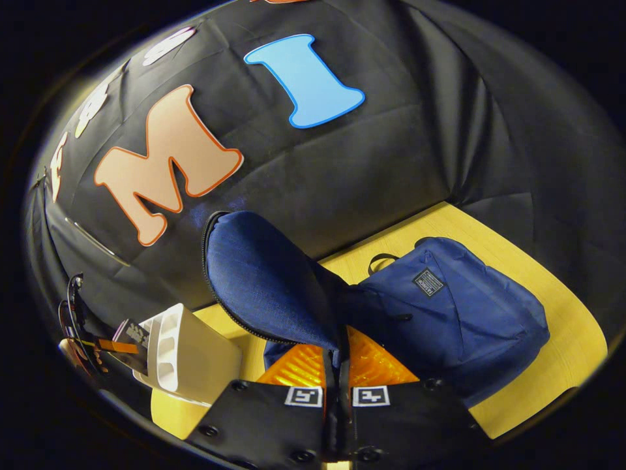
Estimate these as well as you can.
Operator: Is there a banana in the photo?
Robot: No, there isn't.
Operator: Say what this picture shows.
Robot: A wide-angle view of a gripper in front of a blue bag on a wooden table, with a black cloth bearing letters behind it.
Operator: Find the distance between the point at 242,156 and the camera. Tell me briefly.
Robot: Somewhere near 35 centimeters.
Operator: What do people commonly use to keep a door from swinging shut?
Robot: A doorstop
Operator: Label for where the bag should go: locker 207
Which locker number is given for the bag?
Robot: Locker 207
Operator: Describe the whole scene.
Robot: A dark blue backpack with its flap raised lies on a light wooden table, beside a whitish plastic container with some cables and small items near it. A black cloth hangs behind, decorated with large colourful letters. A black gripper with orange parts and printed square markers reaches in from the bottom.
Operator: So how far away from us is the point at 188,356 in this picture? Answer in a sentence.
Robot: I'd estimate 25 centimeters.
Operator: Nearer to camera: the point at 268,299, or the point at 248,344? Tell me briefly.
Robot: The point at 268,299, by the look of it.
